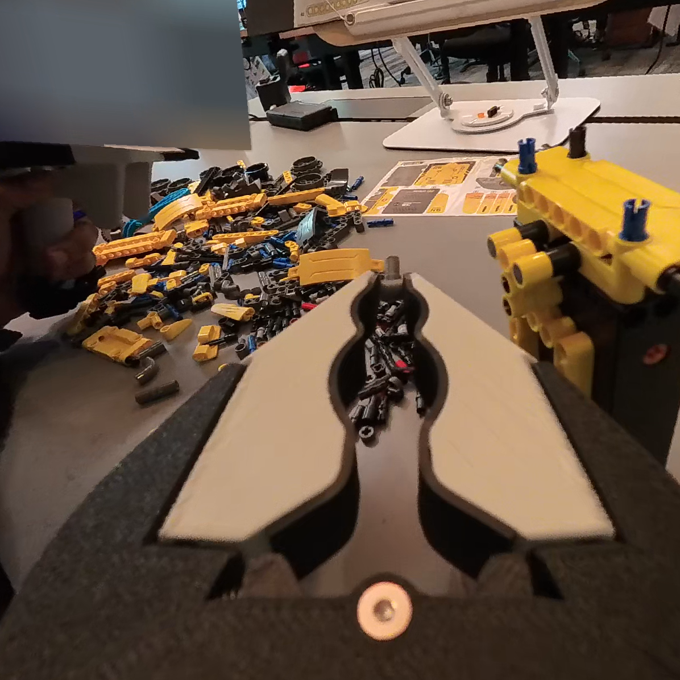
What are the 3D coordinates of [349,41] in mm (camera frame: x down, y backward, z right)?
(-319, -477, 16)

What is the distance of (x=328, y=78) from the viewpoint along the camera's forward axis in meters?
2.643

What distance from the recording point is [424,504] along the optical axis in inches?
3.03

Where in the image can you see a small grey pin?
(392,266)

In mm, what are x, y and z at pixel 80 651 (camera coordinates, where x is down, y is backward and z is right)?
(35, -58, -28)

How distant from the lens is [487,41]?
1979mm

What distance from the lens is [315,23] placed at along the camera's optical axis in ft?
1.602

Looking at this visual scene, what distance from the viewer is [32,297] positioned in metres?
0.372

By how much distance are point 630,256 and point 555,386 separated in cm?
3.3

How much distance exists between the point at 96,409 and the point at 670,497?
31.3cm

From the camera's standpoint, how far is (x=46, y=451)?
0.954 feet

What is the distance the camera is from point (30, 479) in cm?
27.7

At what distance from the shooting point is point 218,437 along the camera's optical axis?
0.083m
